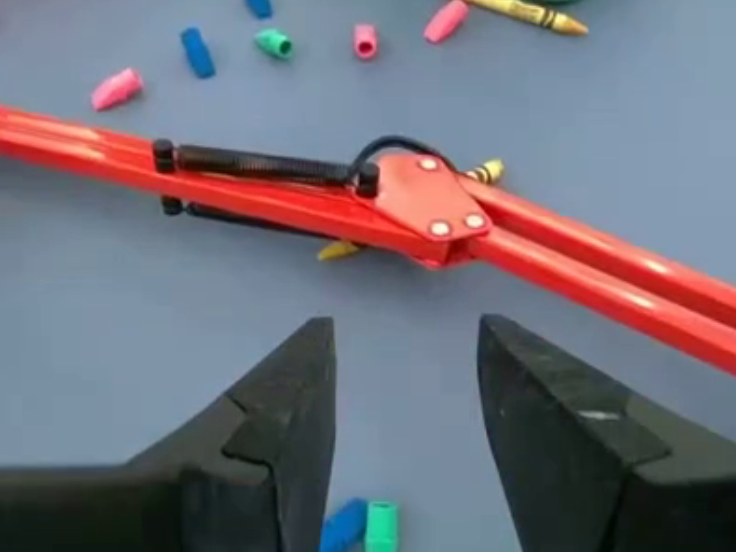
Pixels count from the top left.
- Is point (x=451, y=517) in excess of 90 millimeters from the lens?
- yep
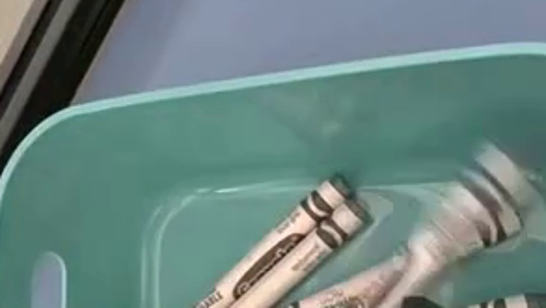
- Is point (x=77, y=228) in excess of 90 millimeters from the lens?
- yep
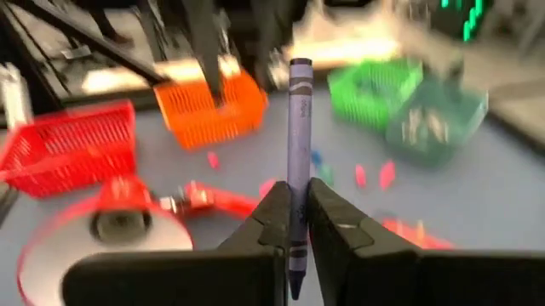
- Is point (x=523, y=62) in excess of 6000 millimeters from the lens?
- nope
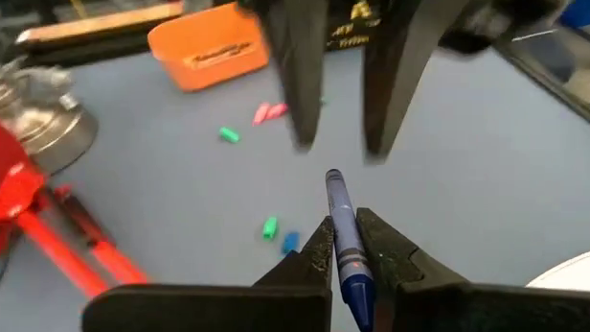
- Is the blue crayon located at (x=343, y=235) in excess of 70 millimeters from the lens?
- yep
